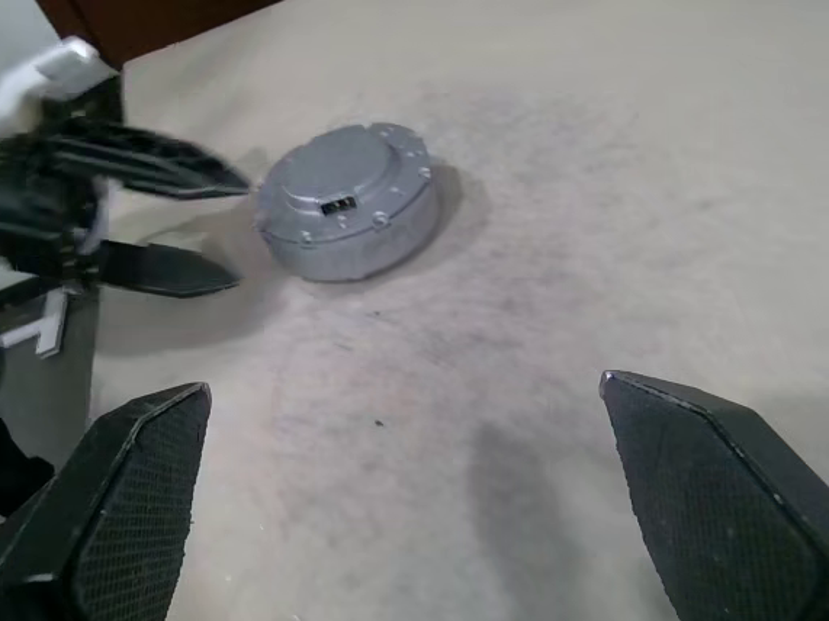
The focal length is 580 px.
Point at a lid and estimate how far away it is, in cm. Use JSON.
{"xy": [343, 187], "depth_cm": 25.8}
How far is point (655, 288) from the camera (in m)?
0.22
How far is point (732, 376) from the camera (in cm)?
19.1
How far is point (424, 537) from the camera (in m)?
0.19
